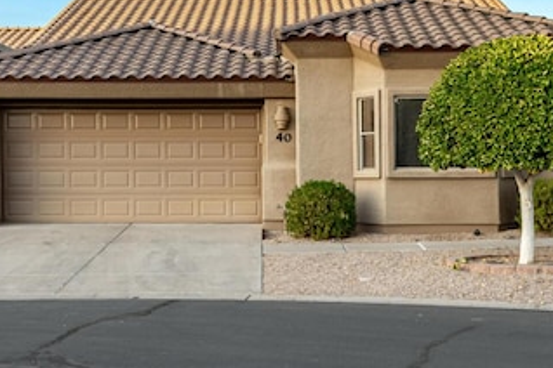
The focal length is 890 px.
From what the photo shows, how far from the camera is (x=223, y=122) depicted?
17856 millimetres

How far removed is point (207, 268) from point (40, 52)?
7863 millimetres

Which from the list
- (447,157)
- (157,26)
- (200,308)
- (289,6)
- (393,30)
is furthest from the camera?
(289,6)

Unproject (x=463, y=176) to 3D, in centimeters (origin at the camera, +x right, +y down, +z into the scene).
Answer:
(339, -14, 1602)

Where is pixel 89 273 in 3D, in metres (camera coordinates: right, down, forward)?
(-2.54, 1.22, 12.51)

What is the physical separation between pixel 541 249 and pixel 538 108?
11.1 feet

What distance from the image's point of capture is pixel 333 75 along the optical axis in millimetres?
16444

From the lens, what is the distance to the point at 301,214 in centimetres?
1532

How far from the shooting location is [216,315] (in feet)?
31.4

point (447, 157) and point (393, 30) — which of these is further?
point (393, 30)

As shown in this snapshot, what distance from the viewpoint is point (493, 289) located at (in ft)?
35.5

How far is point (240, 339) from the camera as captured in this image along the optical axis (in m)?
8.22

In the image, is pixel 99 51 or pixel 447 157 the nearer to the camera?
pixel 447 157

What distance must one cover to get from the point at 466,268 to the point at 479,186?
13.8 ft

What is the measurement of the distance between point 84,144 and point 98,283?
6.71 meters

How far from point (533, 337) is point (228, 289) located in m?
4.35

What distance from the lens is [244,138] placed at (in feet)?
58.7

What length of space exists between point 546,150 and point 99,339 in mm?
6143

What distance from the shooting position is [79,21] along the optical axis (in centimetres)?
2534

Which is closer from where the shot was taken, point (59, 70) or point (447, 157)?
point (447, 157)

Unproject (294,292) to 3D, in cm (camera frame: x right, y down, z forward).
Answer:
(23, 134, 1106)

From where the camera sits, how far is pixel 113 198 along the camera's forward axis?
18.0 meters

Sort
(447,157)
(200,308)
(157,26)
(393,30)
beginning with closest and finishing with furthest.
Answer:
(200,308) < (447,157) < (393,30) < (157,26)
